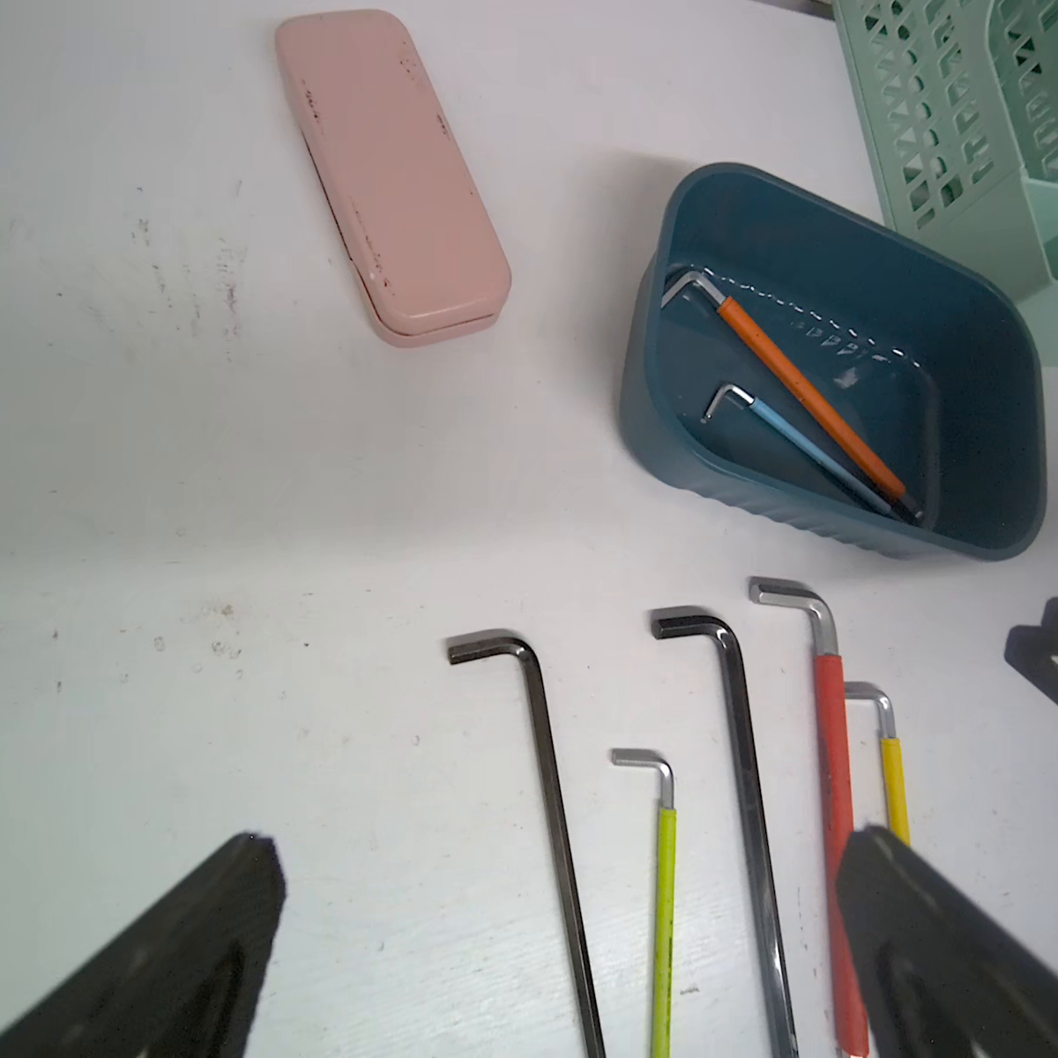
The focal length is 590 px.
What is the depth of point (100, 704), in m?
0.238
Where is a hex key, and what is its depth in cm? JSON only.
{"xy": [465, 648], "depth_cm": 27.8}
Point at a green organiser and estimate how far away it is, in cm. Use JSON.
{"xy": [1053, 152], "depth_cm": 40.0}
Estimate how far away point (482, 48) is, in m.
0.361
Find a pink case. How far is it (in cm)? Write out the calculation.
Pixel: (424, 248)
Endpoints: (327, 196), (457, 147)
Span in pixels = sqrt((457 - 327)^2 + (196 - 147)^2) = 139 px
True span ≈ 7.1 cm
Distance from the camera = focal length * true span / span in pixels = 590 * 7.1 / 139 = 30.1 cm
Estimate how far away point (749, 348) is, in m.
0.365
